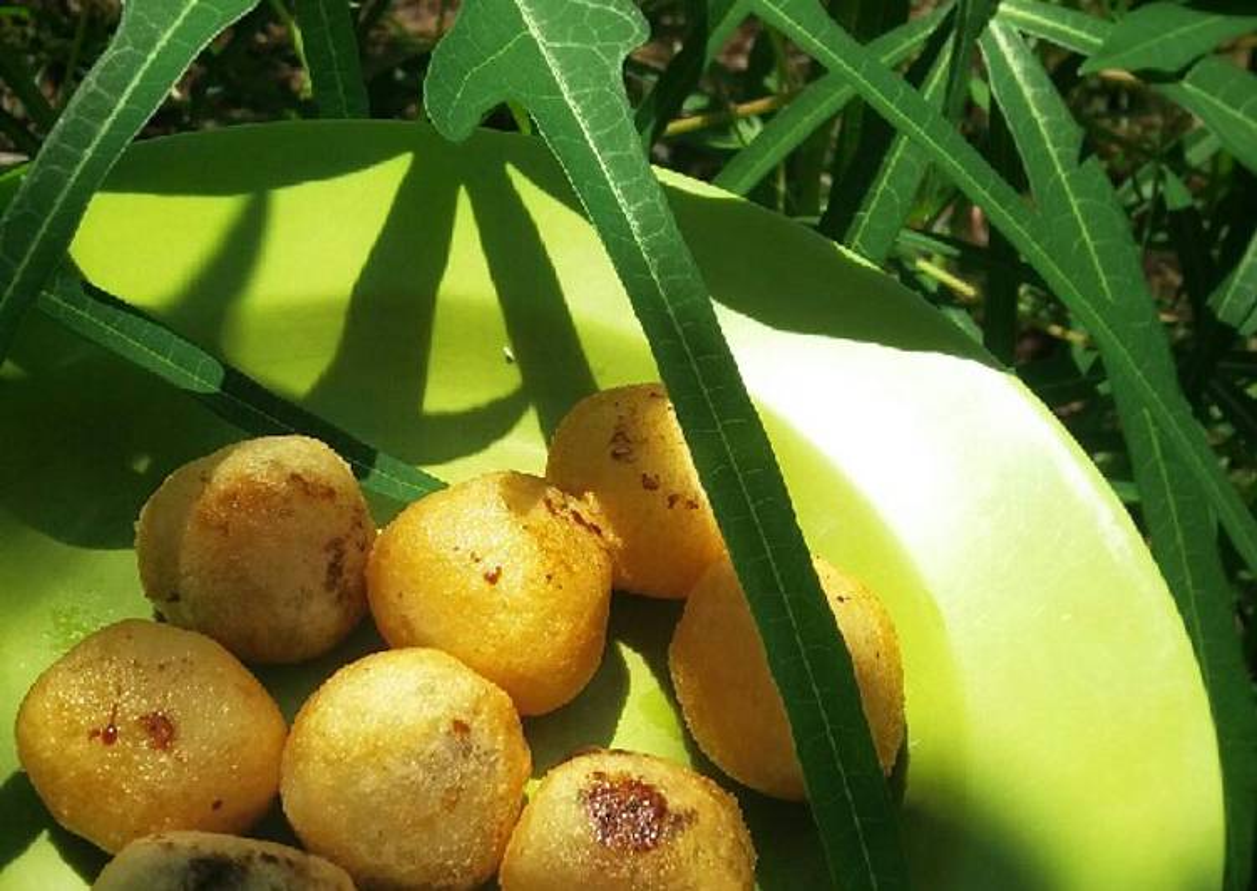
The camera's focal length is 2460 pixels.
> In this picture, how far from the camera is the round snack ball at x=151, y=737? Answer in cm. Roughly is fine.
Roughly 41 cm.
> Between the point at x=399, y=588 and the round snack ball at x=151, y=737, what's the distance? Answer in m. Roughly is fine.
Roughly 0.05 m in a straight line.
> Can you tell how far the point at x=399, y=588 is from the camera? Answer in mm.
428 mm or so.
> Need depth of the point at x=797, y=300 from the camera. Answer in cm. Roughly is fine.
About 46 cm from the camera.
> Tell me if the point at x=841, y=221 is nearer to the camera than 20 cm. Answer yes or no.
no
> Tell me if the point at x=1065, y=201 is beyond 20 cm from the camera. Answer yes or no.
yes
